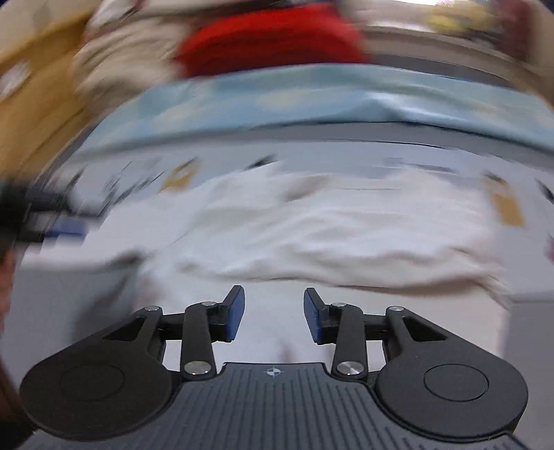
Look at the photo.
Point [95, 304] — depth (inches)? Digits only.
13.3
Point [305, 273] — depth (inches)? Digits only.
12.7
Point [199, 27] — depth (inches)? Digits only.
26.1
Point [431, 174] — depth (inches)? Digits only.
15.8
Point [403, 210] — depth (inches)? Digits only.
14.2
